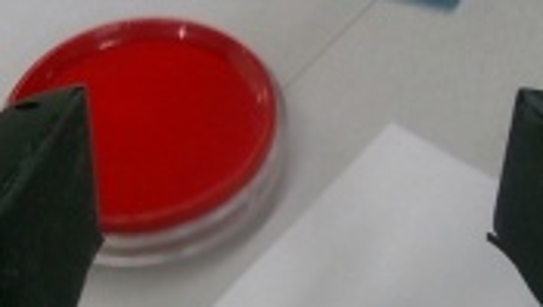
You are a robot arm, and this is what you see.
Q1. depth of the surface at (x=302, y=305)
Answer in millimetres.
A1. approx. 163 millimetres

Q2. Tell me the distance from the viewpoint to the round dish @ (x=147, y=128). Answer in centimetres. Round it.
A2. approx. 18 centimetres

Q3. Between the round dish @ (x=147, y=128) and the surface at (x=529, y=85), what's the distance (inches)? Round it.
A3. approx. 5 inches

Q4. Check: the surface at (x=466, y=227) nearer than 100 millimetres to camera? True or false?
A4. false

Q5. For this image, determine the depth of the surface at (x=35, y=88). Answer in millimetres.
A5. approx. 192 millimetres

